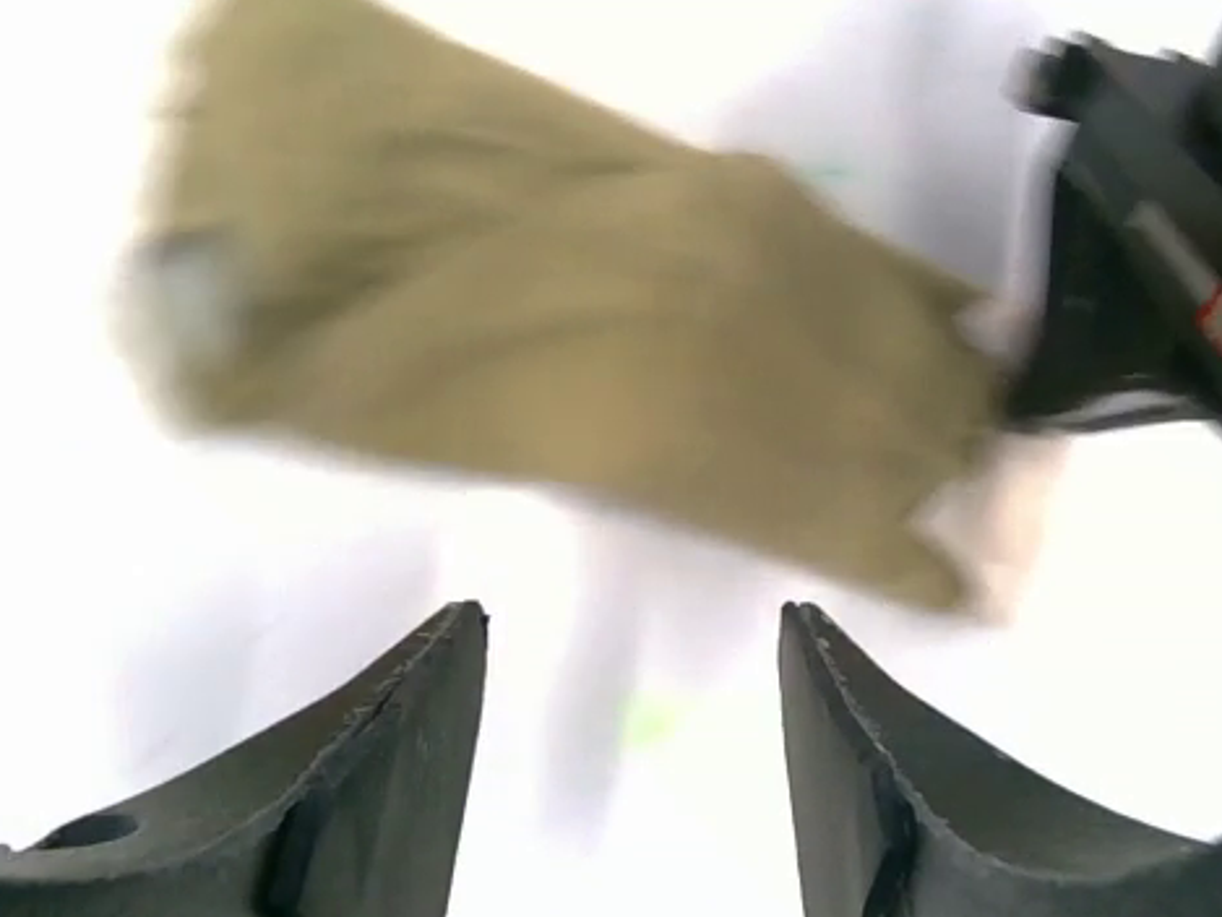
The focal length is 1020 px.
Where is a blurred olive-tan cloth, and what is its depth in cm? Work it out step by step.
Location: (545, 376)
Opposite edges: (153, 169), (993, 373)
Size in the image = sqrt((993 - 153)**2 + (373 - 169)**2) = 864 px
Actual size ~ 20.7 cm
Distance = focal length * actual size / size in the image = 1020 * 20.7 / 864 = 24.4 cm
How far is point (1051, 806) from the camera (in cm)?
7.7
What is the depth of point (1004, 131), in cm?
28.9
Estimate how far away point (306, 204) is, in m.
0.21
